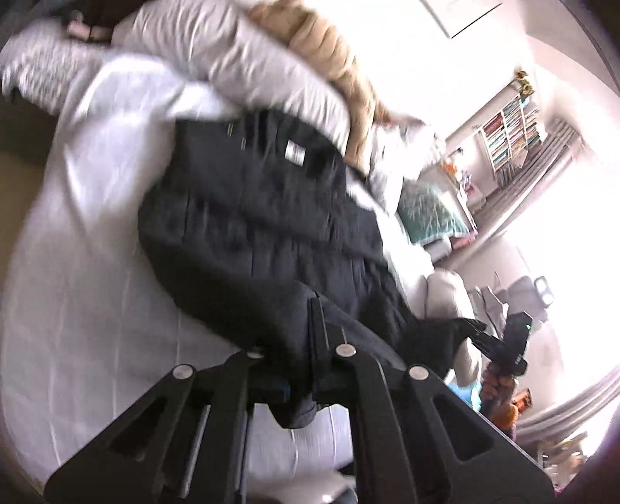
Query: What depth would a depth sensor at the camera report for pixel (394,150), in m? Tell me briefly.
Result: Measured from the camera, pixel (394,150) is 0.905 metres away.
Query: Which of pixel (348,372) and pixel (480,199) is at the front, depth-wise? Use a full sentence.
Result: In the depth comparison of pixel (348,372) and pixel (480,199), the closer one is pixel (348,372).
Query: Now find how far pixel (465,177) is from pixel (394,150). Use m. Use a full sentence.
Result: Pixel (465,177) lies at a distance from pixel (394,150) of about 1.037 metres.
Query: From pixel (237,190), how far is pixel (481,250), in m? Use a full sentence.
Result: A straight line from pixel (237,190) to pixel (481,250) would be 2.271 metres long.
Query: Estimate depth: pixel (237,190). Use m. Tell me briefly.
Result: Looking through the camera, pixel (237,190) is about 0.378 metres away.
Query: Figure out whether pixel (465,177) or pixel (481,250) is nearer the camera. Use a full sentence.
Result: When pixel (481,250) and pixel (465,177) are compared by distance to the camera, the closer is pixel (465,177).
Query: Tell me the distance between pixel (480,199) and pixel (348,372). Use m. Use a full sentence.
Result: In the real scene, pixel (480,199) and pixel (348,372) are separated by 2.379 metres, point to point.
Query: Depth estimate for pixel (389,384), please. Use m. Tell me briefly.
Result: Pixel (389,384) sits 0.068 metres from the camera.
